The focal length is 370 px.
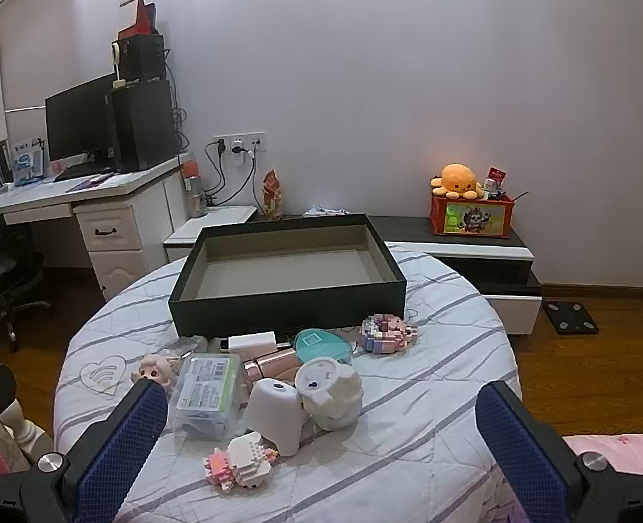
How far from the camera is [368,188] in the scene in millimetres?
1623

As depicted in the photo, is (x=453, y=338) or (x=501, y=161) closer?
(x=453, y=338)

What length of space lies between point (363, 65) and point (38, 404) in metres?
1.973

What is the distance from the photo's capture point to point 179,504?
23.0cm

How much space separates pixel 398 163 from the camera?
1.556 meters

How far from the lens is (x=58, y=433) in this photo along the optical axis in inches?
11.48

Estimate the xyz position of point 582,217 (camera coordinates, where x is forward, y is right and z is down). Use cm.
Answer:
(150.8, 130.4, -23.8)

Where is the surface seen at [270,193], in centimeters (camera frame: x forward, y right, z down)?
(157.6, -22.1, -29.4)

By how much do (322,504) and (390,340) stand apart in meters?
0.196

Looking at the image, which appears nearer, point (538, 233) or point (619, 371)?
point (619, 371)

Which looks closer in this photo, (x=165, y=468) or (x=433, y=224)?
(x=165, y=468)

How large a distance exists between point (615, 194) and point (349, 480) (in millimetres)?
1952

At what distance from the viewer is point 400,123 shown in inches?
58.20

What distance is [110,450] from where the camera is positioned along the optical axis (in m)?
0.071

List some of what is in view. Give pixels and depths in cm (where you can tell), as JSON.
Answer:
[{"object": "clear plastic box", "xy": [207, 396]}, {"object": "matt dark cardboard tray", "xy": [290, 298], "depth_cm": 41.2}]

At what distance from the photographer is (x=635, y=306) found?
1548 mm

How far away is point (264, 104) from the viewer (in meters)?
1.513

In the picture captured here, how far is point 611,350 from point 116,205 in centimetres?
216.7
